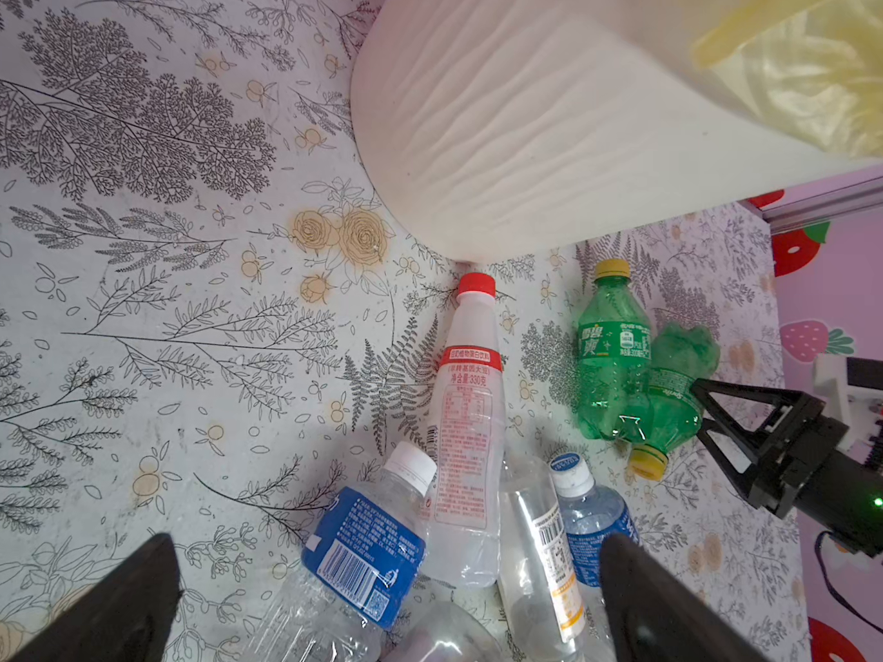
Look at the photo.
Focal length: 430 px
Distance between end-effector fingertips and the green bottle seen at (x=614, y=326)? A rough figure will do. About 14 inches straight-line.
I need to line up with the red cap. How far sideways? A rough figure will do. 3 inches right or so.
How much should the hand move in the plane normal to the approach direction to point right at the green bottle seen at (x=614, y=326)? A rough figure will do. The sideways and vertical offset from the gripper's axis to the green bottle seen at (x=614, y=326) is 8 inches right and 4 inches down.
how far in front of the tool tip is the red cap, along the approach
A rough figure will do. Around 10 inches to go.
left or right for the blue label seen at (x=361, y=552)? Left, that's it.
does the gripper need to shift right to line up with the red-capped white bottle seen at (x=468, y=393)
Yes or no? yes
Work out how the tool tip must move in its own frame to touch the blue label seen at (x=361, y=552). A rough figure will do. In gripper coordinates, the offset from the fingertips to the blue label seen at (x=361, y=552) is 1 inch left, 5 inches down and 4 inches forward.
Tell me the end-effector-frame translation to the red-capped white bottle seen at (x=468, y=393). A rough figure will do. Go 2 inches right, 4 inches down and 7 inches forward.
